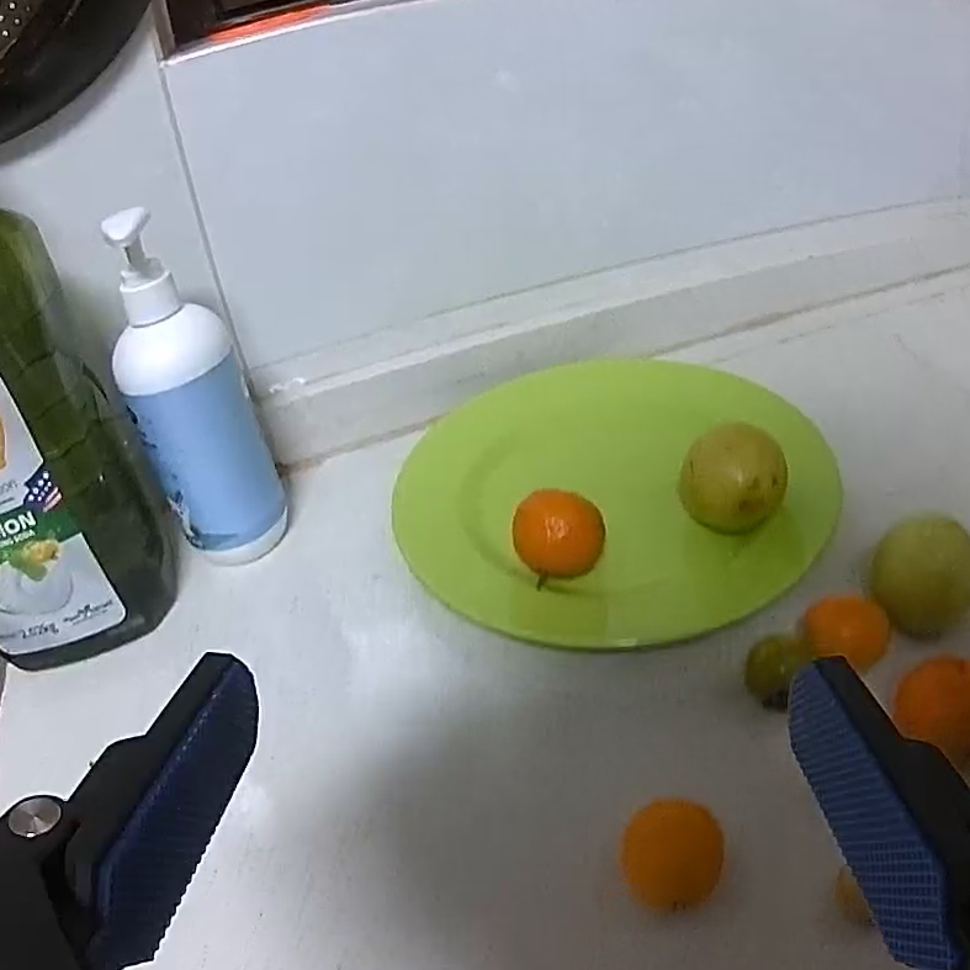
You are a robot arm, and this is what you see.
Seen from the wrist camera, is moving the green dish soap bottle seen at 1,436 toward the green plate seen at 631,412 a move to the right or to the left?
right
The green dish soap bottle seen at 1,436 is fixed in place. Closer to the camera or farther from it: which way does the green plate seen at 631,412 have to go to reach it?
closer
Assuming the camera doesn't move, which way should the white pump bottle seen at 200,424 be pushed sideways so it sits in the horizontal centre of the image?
right
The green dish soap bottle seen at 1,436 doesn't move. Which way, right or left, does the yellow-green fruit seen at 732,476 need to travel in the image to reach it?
left
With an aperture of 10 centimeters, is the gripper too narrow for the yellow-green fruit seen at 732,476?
no
